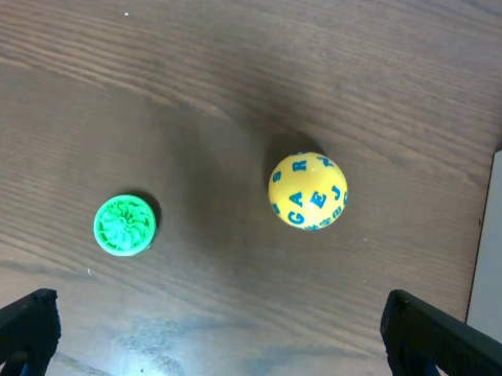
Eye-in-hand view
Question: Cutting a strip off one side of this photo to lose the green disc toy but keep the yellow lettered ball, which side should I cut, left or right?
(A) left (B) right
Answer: A

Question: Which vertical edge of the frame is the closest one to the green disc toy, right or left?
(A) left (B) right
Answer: A

